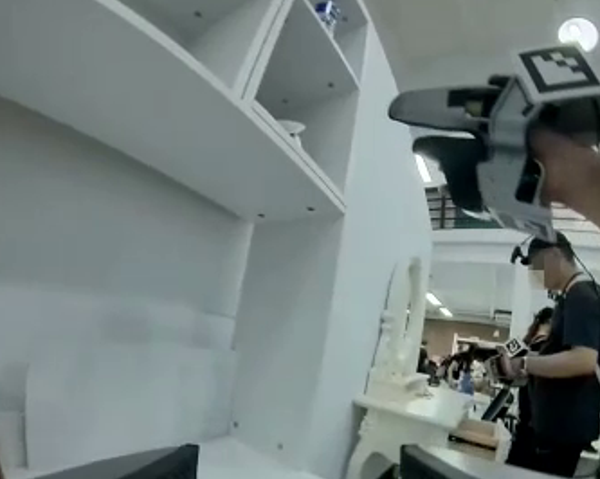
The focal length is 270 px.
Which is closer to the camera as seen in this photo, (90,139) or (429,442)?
(90,139)

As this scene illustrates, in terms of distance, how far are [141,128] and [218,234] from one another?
0.29 meters

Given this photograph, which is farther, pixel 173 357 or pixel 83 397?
pixel 173 357

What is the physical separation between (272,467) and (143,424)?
0.25 m

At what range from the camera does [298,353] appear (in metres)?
0.47

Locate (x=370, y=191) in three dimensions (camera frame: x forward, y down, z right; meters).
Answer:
(1.205, -0.215, 0.303)

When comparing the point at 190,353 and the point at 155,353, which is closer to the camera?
the point at 155,353

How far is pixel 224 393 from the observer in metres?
0.50

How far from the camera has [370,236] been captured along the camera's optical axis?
118.7cm

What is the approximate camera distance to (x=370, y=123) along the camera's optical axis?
1.27m

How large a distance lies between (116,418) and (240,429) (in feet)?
0.88

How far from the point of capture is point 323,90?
2.116 feet

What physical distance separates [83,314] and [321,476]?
104.3 centimetres

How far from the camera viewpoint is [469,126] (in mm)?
215

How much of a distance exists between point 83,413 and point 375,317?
1184 mm

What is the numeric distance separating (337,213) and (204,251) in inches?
11.26

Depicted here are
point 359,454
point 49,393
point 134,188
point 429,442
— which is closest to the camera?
point 49,393

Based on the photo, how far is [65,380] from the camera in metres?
0.27

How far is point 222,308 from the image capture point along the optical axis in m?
0.59

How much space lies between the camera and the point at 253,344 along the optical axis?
53.7 cm

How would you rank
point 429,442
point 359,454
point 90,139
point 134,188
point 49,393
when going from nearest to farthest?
point 49,393 < point 90,139 < point 134,188 < point 429,442 < point 359,454

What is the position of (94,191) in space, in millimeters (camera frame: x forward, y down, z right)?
(398, -96, -332)

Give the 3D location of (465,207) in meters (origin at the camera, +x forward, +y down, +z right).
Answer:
(0.255, -0.038, 0.163)
